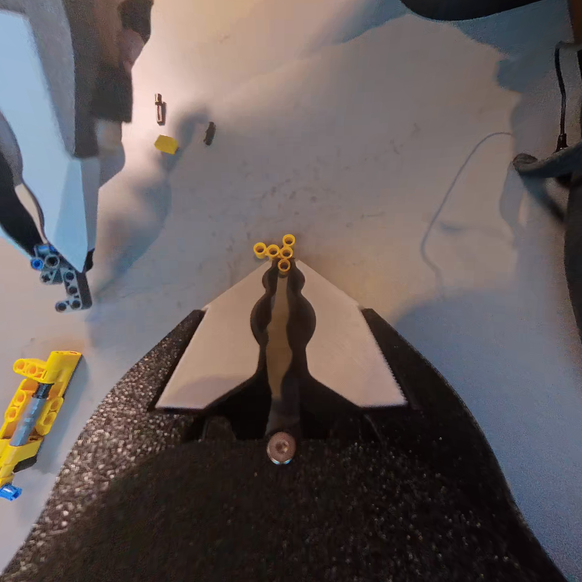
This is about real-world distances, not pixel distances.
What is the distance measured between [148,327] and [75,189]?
3.17 inches

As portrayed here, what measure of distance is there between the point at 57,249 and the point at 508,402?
24.1cm

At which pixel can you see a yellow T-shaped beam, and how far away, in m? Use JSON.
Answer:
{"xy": [276, 251], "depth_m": 0.153}

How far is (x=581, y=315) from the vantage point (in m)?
0.13

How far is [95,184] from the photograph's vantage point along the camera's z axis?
118 millimetres

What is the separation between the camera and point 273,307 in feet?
0.49

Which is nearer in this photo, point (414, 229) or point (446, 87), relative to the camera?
point (414, 229)

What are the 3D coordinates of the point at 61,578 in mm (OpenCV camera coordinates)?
(-34, 42, 37)

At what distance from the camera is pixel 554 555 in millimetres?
114

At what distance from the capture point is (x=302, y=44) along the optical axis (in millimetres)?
196

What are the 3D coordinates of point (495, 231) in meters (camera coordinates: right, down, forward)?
(0.121, -0.036, 0.150)

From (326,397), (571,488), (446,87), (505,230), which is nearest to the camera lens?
(326,397)

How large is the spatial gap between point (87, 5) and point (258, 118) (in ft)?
0.37

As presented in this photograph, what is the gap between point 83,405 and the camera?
0.477 ft

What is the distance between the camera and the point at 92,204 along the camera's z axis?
12.2cm

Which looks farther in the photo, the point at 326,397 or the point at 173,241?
the point at 173,241

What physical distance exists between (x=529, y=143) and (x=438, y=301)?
122 mm

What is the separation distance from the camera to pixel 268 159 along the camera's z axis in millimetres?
175
